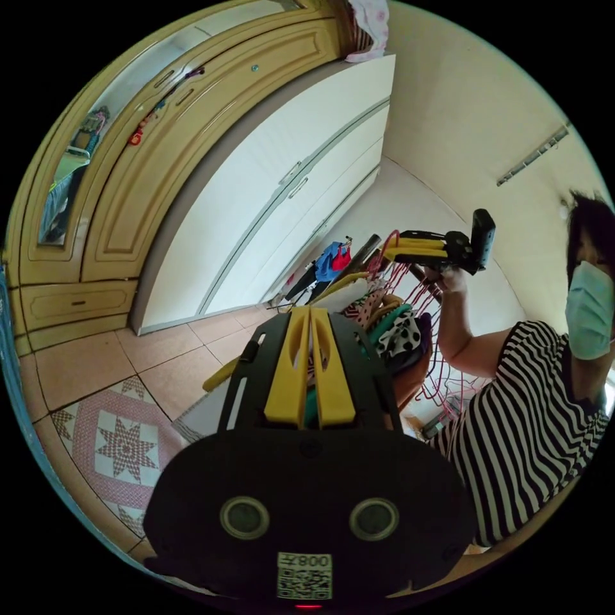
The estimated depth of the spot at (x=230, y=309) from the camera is 1.91m.
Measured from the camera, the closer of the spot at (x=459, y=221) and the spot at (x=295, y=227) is the spot at (x=295, y=227).
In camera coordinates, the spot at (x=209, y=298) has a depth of 1.37m.
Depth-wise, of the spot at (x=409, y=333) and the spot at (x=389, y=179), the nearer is the spot at (x=409, y=333).
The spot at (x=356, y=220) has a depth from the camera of 2.45m.
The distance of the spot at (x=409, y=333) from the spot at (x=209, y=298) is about 1.50m.
